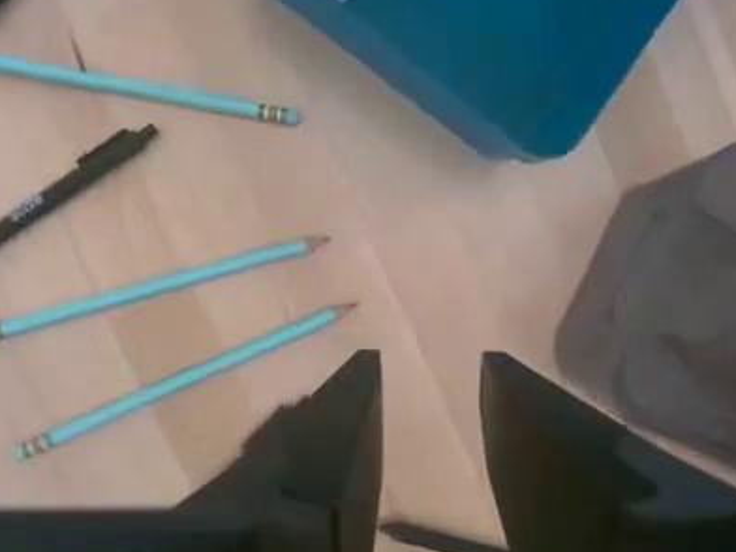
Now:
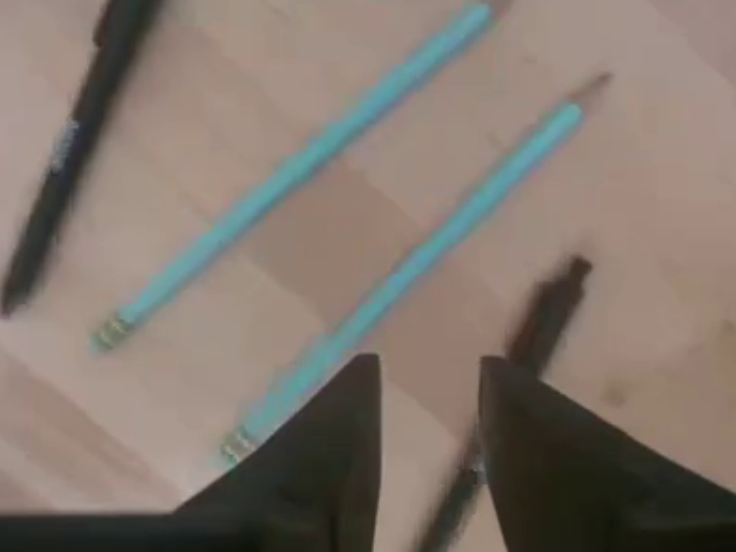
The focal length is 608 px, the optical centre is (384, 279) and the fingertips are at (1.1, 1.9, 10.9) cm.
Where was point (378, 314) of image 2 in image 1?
[180, 386]
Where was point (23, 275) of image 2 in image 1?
out of view
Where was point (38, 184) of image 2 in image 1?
out of view
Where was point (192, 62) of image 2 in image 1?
[130, 196]
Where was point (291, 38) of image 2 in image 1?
[195, 211]
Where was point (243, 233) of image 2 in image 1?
[111, 307]
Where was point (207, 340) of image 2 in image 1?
[51, 366]
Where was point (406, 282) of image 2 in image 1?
[206, 373]
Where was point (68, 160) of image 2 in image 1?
[22, 217]
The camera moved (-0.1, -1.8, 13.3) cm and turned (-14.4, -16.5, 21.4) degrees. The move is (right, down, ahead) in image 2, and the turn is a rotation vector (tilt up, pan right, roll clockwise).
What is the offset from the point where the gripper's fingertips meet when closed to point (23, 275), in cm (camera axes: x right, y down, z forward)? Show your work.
Match in image 1: out of view, so can't triangulate
Depth ≈ 21.6 cm
Right of the camera = (x - centre x) * depth / focal length = (23 - 384) * 21.6 / 608 = -12.8 cm
Down from the camera = (y - centre y) * depth / focal length = (275 - 279) * 21.6 / 608 = -0.1 cm
From the fingertips = (right, down, depth) - fingertips = (-12.8, -0.1, 21.6) - (1.1, 1.9, 10.9) = (-13.9, -2.0, 10.7) cm
Is that point where the fingertips would close? no
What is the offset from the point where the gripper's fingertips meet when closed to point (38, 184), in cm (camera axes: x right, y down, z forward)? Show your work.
Match in image 1: out of view, so can't triangulate
Depth ≈ 21.0 cm
Right of the camera ≈ -12.1 cm
Down from the camera ≈ -3.3 cm
From the fingertips = (right, down, depth) - fingertips = (-12.1, -3.3, 21.0) - (1.1, 1.9, 10.9) = (-13.2, -5.2, 10.1) cm
Is that point where the fingertips would close? no
